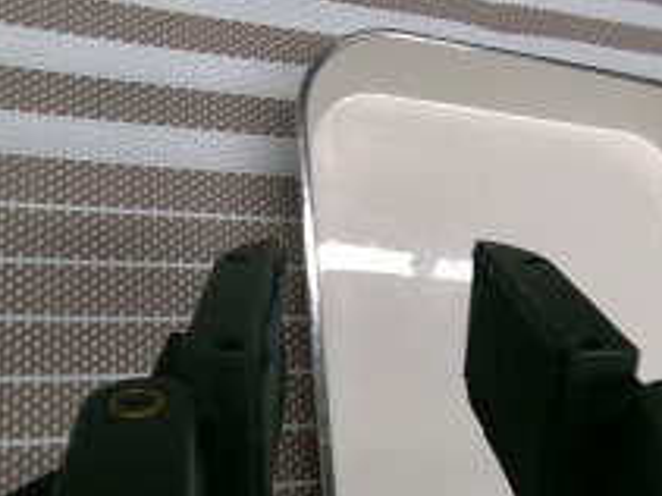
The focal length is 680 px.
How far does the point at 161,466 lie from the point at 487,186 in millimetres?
150

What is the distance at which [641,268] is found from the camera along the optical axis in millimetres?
207

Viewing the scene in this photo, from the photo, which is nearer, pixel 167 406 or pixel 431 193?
pixel 167 406

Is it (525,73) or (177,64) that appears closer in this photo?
(177,64)

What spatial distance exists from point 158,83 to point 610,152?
0.14 meters

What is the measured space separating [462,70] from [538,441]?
135mm

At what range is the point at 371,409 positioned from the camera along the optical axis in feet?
0.52

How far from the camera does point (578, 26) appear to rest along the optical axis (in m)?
0.24

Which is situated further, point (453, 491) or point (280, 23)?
point (280, 23)

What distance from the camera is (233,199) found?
0.17 meters

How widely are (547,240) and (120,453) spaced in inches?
6.23

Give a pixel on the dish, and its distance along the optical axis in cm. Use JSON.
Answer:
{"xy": [544, 189], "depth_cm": 20.3}

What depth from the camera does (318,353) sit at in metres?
0.14

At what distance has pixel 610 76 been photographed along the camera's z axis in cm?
20.5

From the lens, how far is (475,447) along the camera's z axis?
164 mm

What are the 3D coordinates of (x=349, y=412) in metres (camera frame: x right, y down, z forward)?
(0.004, 0.038, 0.156)

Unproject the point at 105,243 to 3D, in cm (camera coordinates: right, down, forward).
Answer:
(-5.0, -0.1, 15.1)

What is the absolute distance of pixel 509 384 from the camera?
0.09m
